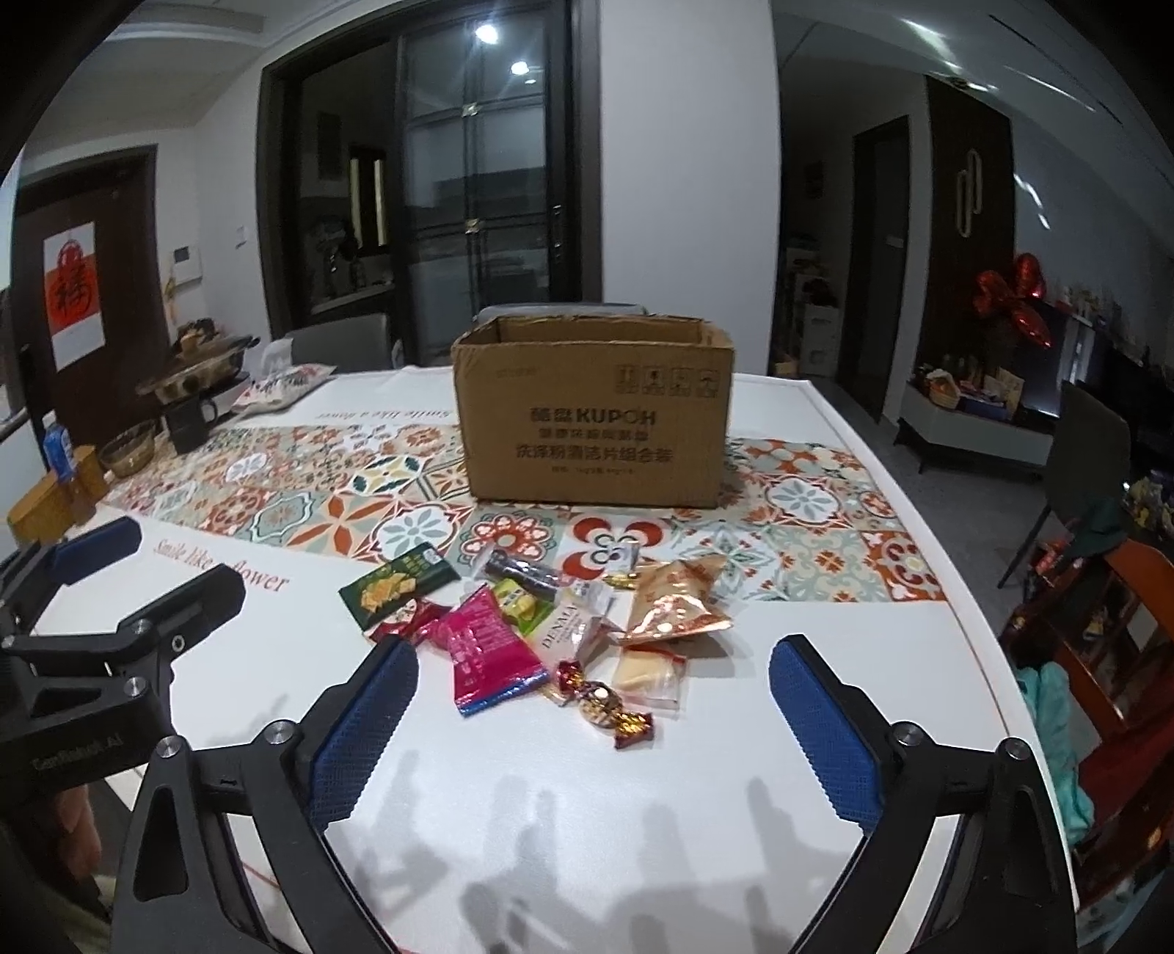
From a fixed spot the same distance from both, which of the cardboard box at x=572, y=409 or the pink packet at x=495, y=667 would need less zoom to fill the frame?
The cardboard box
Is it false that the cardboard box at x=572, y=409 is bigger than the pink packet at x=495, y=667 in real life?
No
